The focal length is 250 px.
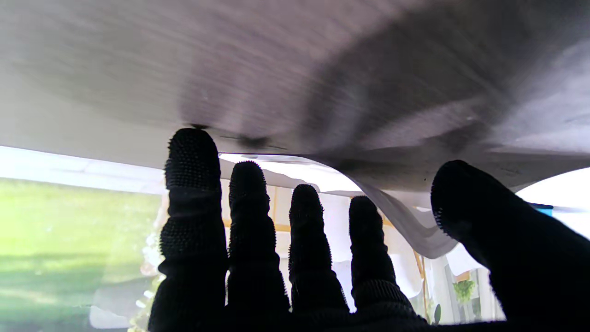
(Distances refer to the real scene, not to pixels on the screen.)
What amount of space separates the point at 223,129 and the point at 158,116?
2.3 cm

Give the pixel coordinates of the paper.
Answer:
[401, 222]

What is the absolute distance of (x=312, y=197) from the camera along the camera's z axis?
12.7 centimetres

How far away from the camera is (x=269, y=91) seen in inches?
2.36

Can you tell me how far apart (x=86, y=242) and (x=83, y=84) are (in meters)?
0.321

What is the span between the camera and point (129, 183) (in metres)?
0.334

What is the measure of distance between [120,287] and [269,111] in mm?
349

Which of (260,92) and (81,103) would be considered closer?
(260,92)

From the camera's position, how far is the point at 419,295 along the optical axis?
23.63 inches

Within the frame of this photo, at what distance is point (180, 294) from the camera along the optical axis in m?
0.074

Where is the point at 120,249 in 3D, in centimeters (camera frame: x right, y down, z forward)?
(-22.4, 10.7, 31.0)

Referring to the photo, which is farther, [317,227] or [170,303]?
[317,227]

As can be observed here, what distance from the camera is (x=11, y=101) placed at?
0.305ft

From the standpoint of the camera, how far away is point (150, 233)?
331 mm

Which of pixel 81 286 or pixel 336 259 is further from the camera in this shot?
pixel 336 259

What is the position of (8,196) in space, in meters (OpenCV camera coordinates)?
(-0.327, 0.036, 0.275)

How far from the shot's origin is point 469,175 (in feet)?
0.225
